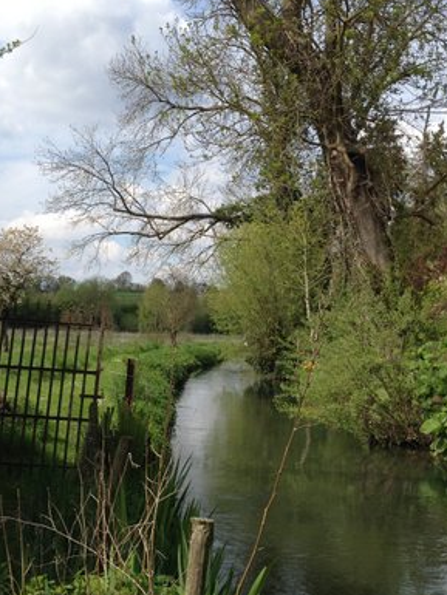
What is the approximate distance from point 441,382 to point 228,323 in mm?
17648

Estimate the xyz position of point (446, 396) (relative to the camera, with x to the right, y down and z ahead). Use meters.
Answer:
(3.60, 1.60, 15.41)

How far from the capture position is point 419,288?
72.8 feet

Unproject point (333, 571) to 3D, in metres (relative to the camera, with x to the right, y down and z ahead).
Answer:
(1.05, 2.62, 9.14)

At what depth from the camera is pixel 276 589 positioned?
27.4 feet

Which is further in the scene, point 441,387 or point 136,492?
point 441,387

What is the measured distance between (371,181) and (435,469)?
23.3ft

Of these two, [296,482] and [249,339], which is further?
[249,339]

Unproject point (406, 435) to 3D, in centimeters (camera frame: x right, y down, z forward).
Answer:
(325, 245, 1696)

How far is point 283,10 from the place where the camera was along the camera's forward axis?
1944 centimetres

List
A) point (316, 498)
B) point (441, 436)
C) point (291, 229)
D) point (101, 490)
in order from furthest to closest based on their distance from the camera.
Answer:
point (291, 229)
point (441, 436)
point (316, 498)
point (101, 490)

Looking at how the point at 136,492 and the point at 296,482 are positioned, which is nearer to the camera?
the point at 136,492

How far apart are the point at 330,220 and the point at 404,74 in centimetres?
373

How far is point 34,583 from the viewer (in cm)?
531

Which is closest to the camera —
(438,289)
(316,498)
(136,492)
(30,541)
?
(30,541)

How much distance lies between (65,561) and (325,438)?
13654 millimetres

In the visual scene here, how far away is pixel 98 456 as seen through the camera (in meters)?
7.40

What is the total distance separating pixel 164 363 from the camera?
83.1 ft

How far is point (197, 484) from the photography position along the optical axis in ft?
42.9

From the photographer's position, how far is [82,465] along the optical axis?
7.83 m

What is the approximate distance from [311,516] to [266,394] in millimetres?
16756

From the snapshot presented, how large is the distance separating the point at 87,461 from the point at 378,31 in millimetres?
13662

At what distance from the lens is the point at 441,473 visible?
49.0ft
